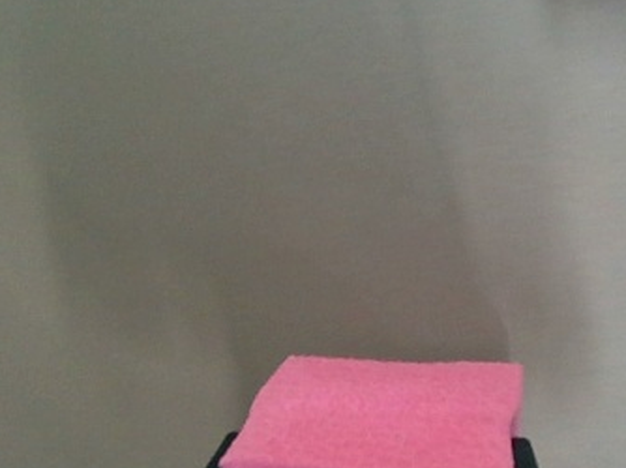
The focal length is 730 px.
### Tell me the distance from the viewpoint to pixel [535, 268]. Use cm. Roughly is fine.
Somewhere near 18 centimetres.

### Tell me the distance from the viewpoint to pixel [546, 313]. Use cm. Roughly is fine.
Somewhere near 18 centimetres.

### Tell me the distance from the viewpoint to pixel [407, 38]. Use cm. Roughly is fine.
Somewhere near 19 centimetres.

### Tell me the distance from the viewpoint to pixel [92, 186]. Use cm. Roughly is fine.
Somewhere near 22 centimetres.

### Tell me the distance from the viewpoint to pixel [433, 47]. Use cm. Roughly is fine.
Somewhere near 19 centimetres.

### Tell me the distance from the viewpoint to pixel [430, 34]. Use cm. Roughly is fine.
Somewhere near 19 centimetres.

